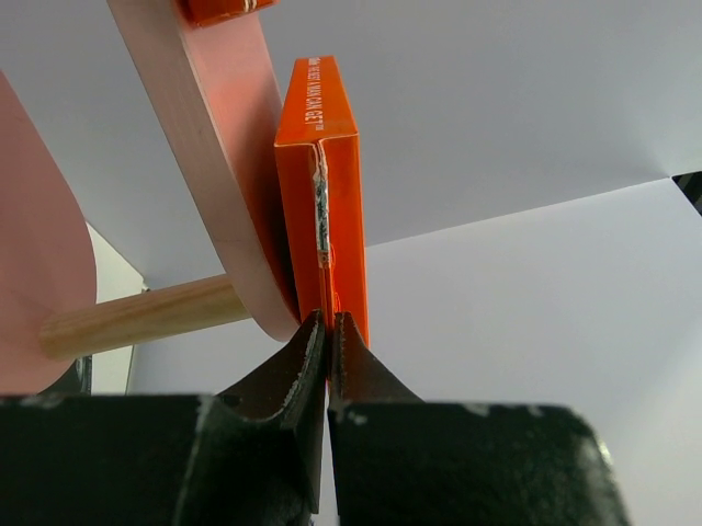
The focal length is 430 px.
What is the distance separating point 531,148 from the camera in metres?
0.644

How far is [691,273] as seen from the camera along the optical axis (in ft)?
2.078

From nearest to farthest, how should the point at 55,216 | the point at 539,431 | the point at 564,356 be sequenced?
1. the point at 539,431
2. the point at 55,216
3. the point at 564,356

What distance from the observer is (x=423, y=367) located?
0.628 m

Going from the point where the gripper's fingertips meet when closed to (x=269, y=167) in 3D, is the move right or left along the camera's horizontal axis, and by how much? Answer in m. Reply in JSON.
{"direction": "left", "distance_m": 0.028}

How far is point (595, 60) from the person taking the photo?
1.780 ft

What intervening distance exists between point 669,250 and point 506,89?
1.221 feet

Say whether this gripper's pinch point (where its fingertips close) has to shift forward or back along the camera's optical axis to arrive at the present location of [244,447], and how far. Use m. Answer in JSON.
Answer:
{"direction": "back", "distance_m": 0.106}

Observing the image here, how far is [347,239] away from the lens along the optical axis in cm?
14.5

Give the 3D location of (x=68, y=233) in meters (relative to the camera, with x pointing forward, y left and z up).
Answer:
(0.298, 0.195, 0.024)

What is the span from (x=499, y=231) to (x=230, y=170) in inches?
26.58

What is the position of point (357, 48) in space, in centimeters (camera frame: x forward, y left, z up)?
(49.1, -1.0, 25.1)

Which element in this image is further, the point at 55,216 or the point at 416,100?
the point at 416,100

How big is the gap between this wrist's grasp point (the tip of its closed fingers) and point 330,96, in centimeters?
9.1

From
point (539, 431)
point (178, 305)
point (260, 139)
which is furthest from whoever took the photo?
point (178, 305)

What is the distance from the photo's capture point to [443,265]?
72.0 cm

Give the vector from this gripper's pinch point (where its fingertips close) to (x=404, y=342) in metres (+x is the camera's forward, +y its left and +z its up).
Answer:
(0.507, -0.089, -0.096)

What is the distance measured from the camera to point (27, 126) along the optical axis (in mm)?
282

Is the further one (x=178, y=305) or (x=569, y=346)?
(x=569, y=346)

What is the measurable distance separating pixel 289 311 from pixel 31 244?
197mm

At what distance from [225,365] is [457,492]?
706 millimetres

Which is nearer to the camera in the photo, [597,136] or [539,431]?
[539,431]

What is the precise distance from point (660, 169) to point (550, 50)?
0.358m

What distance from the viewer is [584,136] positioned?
639 mm

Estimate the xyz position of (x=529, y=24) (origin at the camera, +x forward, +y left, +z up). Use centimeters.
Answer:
(49.4, -20.9, 28.2)

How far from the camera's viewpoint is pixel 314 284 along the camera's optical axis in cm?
15.0

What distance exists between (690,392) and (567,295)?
19.0 cm
